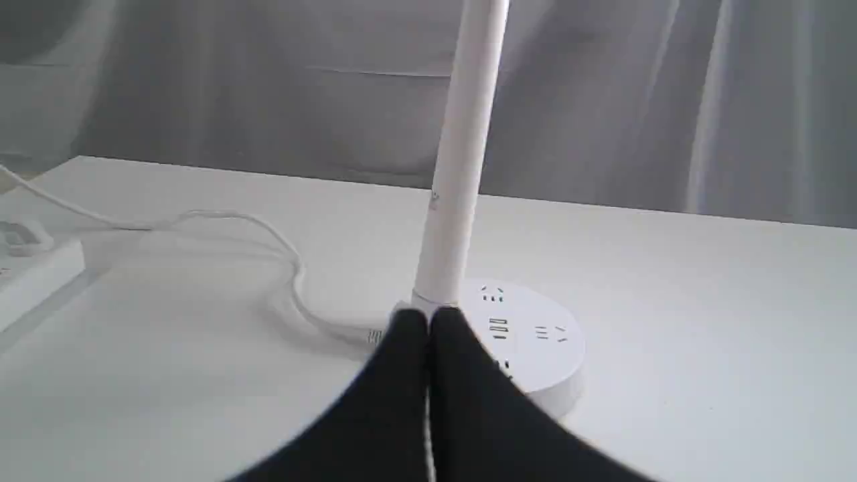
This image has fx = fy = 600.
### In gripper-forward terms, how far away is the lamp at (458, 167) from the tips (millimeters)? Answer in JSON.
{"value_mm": 272}

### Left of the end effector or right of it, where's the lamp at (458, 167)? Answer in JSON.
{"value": "right"}

